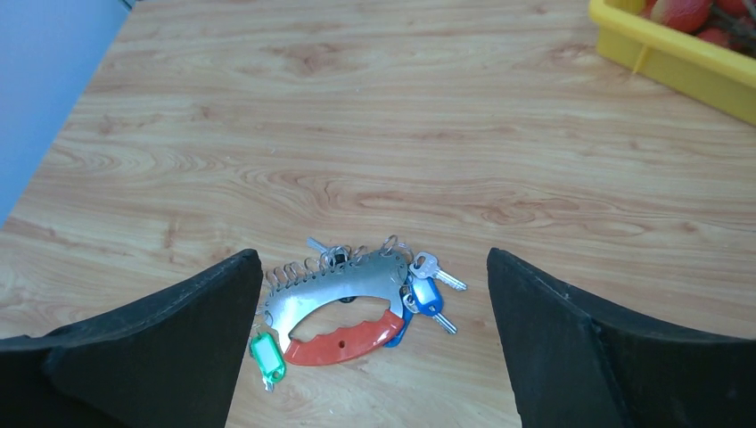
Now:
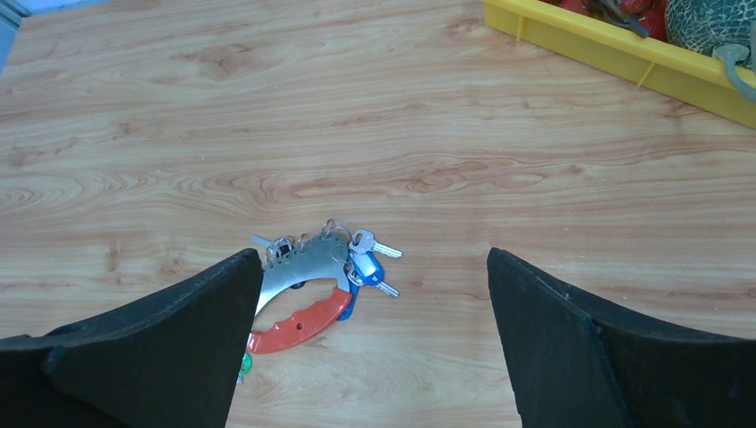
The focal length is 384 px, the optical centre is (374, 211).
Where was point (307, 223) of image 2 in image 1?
[368, 235]
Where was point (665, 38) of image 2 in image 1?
out of view
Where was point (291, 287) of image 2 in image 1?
[340, 300]
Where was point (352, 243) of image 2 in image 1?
[413, 266]
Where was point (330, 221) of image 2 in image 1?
[393, 237]
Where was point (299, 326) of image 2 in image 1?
[341, 344]
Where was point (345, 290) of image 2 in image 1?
[397, 314]
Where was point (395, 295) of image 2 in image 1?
[452, 331]
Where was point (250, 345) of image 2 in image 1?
[287, 353]
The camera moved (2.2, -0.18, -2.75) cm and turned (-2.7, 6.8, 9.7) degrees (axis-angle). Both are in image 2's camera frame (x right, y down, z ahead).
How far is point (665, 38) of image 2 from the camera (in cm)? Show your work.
Match in image 1: out of view, so can't triangulate
Depth by eye: about 33.1 cm
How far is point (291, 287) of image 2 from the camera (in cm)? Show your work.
Match in image 1: (340, 300)
Lens distortion: small
With the camera's turn undone = (340, 300) rotated by (2.7, -6.8, -9.7) degrees = (308, 291)
Shift in x = 308 - 291 = 17 px
Pixels from centre = 308 - 374 = -66 px
Depth = (focal length * move right - pixels from centre * move ahead) / shift = (384 * 2.2 - (-66) * (-2.75)) / 17 = (844.8 - 181.5) / 17 = 663.3 / 17 = 39.0 cm
